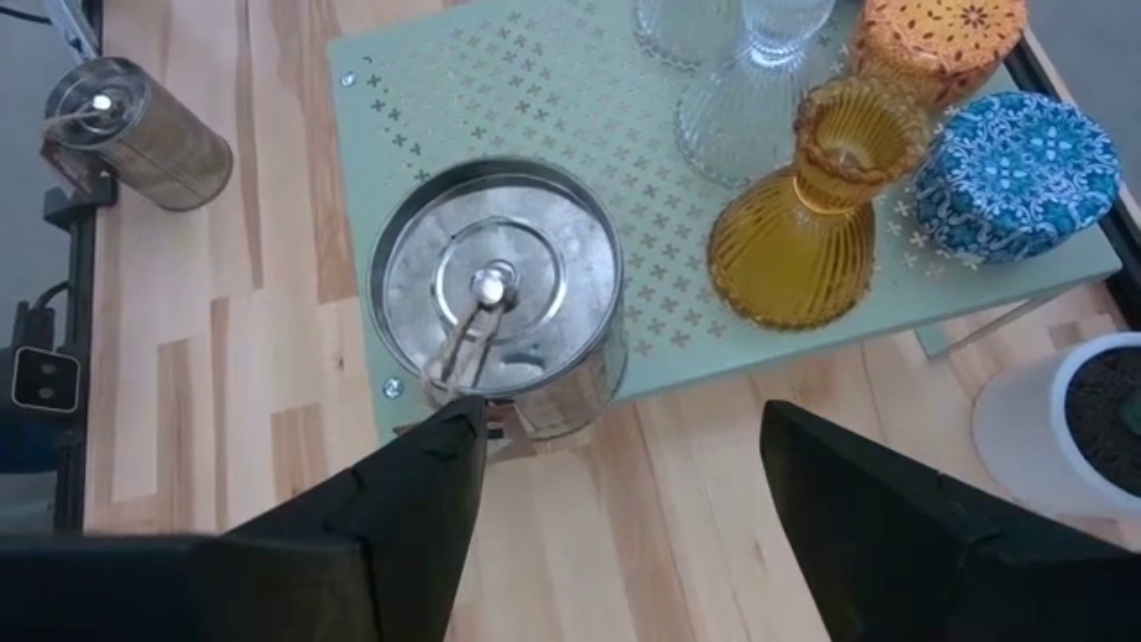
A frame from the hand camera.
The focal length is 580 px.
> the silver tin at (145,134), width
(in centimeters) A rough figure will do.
7cm
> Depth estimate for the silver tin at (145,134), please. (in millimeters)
396mm
